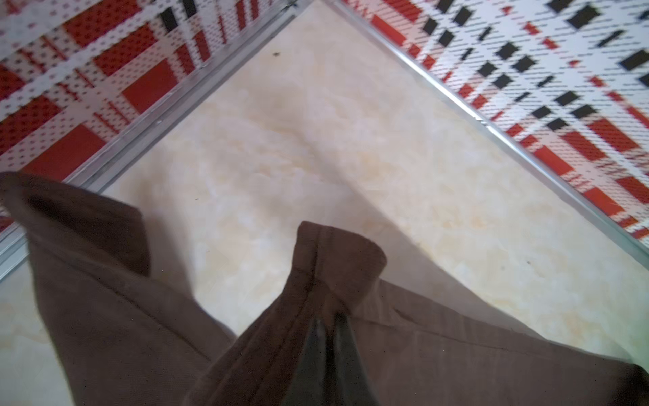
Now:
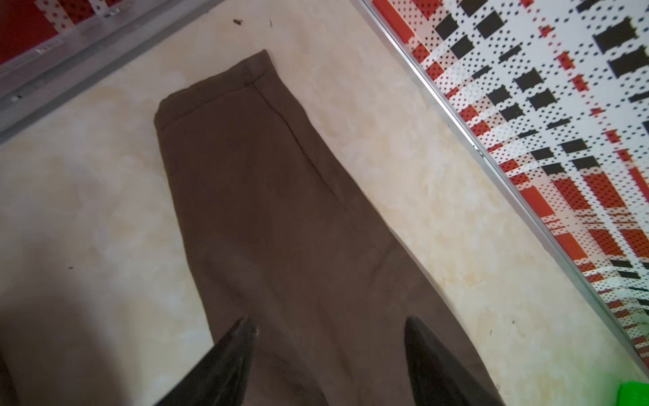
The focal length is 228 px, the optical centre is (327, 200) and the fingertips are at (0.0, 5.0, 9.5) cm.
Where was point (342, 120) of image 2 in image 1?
[351, 107]
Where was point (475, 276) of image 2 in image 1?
[480, 220]
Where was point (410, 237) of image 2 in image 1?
[413, 186]
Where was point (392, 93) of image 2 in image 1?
[392, 84]
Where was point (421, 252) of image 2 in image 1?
[424, 198]
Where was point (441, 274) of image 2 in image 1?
[445, 217]
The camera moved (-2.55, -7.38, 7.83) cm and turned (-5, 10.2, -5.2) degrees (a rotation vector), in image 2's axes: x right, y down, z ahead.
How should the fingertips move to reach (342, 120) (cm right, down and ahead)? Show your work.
Same point in image 1: (351, 107)
Lens distortion: small, but non-square pixels can throw off triangulation
Estimated depth: about 23.1 cm
Right of the camera: about 1.5 cm
Down from the camera: about -7.6 cm
From the fingertips = (right, down, depth) - fingertips = (1.5, -7.6, 23.1) - (0.0, 5.0, 9.5) = (1.5, -12.6, 13.6) cm
If I closed now, would that point be between the fingertips? no
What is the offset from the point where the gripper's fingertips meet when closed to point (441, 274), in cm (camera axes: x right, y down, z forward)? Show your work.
Same point in image 1: (445, 217)
Lens distortion: small
With the camera's turn undone = (445, 217) rotated by (5, -10.2, 5.2) degrees = (396, 205)
Parallax in y = 205 - 274 = -69 px
Pixels from centre = 205 - 200 = 5 px
Depth = (focal length * move down - pixels from centre * move ahead) / parallax = (228 * (-7.38) - 5 * 7.83) / (-69) = (-1682.64 - 39.15) / (-69) = -1721.79 / (-69) = 25.0 cm
Right of the camera: about 12.6 cm
Down from the camera: about 7.6 cm
From the fingertips = (right, down, depth) - fingertips = (12.6, 7.6, 25.0) - (0.0, 5.0, 9.5) = (12.6, 2.6, 15.5) cm
If I closed now, would that point be between the fingertips? no
